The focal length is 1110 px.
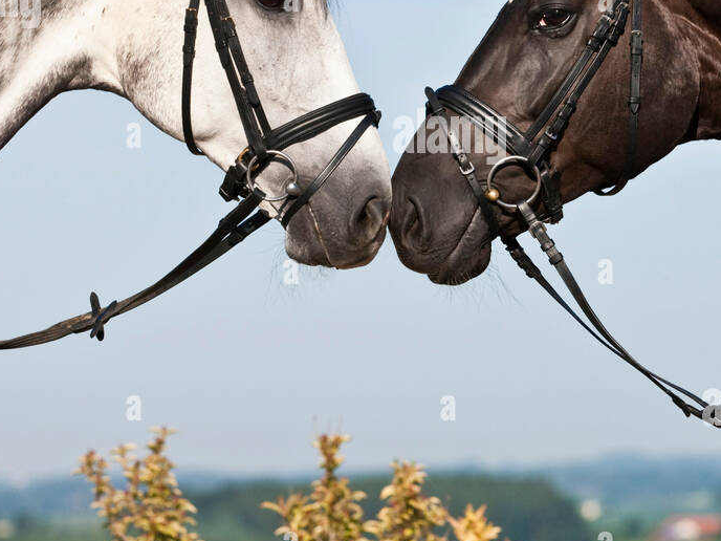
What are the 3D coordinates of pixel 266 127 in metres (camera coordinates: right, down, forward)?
(-0.33, -0.51, 3.97)

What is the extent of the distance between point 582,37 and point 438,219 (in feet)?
2.77

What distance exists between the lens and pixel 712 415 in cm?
397

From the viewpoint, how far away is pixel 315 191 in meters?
4.02

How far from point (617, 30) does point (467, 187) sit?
78cm

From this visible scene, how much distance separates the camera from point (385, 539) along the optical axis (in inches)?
300

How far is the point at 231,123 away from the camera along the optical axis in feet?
13.2

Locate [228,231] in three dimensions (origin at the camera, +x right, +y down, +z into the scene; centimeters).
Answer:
(-50, -15, 430)

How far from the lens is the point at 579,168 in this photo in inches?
159

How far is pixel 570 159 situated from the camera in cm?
401

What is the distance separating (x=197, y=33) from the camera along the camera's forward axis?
13.0ft

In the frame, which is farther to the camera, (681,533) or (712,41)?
(681,533)

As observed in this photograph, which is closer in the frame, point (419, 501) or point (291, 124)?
point (291, 124)

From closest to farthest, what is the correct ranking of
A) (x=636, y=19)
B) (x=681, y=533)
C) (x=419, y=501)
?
(x=636, y=19) → (x=419, y=501) → (x=681, y=533)

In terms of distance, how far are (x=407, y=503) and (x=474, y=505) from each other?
454 mm

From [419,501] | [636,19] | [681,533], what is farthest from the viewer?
[681,533]

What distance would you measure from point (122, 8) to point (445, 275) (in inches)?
59.8

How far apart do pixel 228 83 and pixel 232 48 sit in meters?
0.13

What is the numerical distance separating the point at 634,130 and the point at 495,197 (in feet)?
1.85

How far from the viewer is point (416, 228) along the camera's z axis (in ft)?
13.4

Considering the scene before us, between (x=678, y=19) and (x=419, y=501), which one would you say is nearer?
(x=678, y=19)

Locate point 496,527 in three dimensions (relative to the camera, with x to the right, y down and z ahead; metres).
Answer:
(0.91, 1.72, 7.51)

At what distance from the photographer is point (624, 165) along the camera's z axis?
13.3 feet
